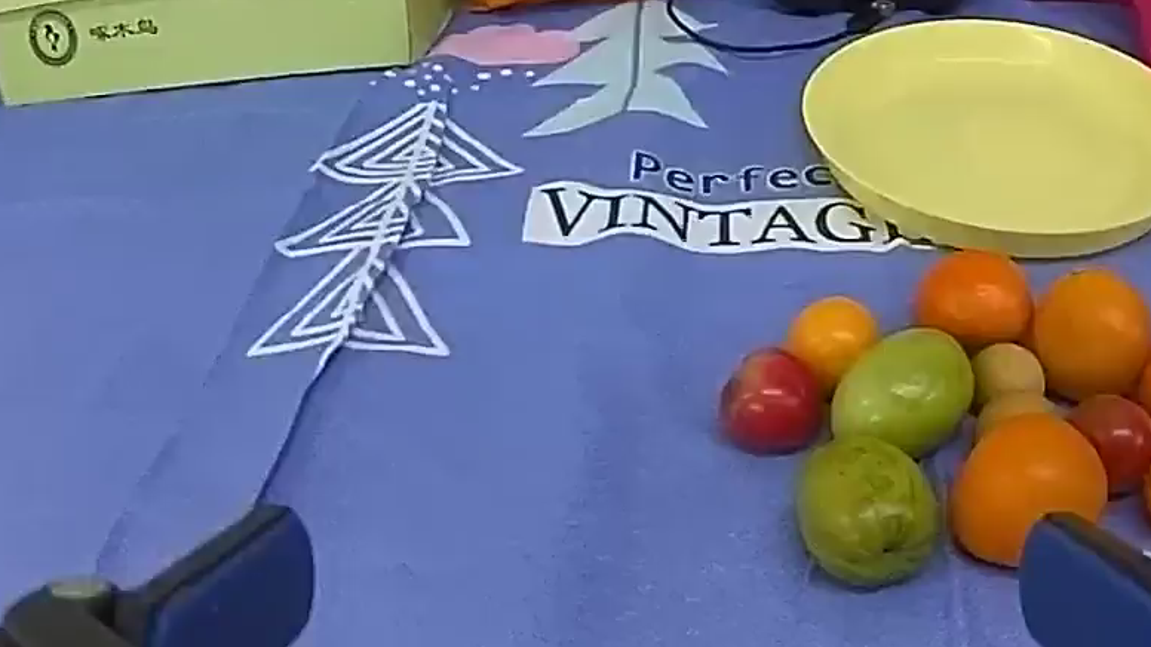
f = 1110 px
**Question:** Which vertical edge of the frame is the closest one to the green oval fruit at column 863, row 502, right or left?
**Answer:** right

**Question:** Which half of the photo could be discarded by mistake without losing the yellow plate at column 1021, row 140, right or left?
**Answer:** left

